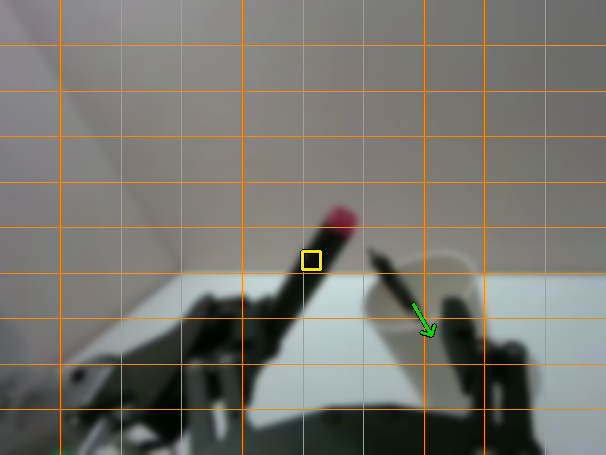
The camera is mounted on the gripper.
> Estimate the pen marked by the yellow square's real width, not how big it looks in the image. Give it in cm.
1.5 cm
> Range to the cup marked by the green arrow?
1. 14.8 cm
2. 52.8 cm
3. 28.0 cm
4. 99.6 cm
3
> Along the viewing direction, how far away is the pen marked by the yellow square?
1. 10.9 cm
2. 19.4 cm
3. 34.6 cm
2
